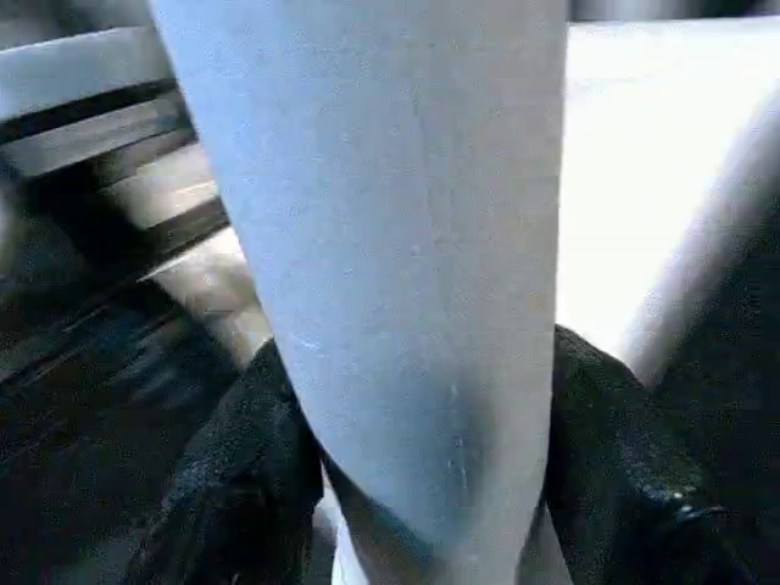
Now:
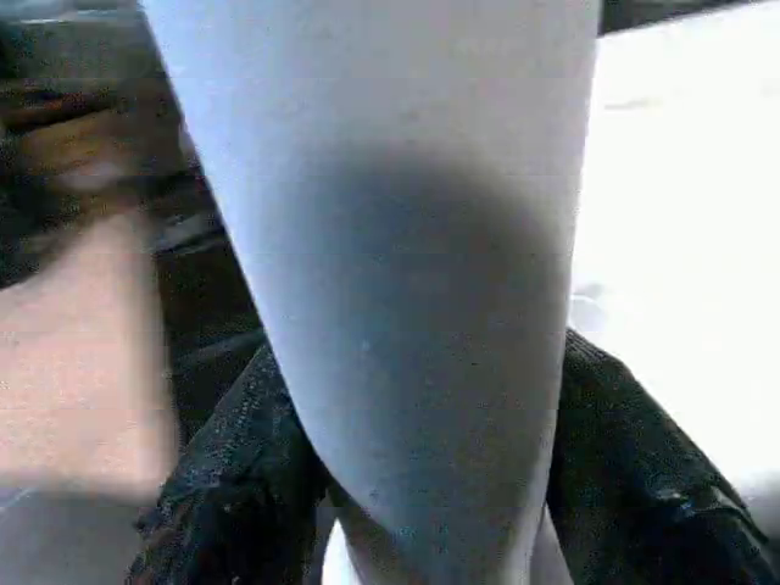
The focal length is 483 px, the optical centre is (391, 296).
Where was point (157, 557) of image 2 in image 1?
on the gripper
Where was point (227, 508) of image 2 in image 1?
on the gripper
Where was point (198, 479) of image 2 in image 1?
on the gripper
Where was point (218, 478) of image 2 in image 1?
on the gripper
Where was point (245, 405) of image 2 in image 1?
on the gripper
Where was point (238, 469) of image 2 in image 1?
on the gripper
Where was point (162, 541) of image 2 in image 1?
on the gripper
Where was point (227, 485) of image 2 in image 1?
on the gripper
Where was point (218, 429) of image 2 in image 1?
on the gripper
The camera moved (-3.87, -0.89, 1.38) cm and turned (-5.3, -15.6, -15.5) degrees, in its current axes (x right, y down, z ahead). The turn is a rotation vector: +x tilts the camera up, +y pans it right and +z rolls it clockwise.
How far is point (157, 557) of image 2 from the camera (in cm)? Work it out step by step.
Match in image 1: it moves with the camera, so can't triangulate
Estimated depth ≈ 5.6 cm
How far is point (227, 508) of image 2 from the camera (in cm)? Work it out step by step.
Match in image 1: it moves with the camera, so can't triangulate
Estimated depth ≈ 6.2 cm
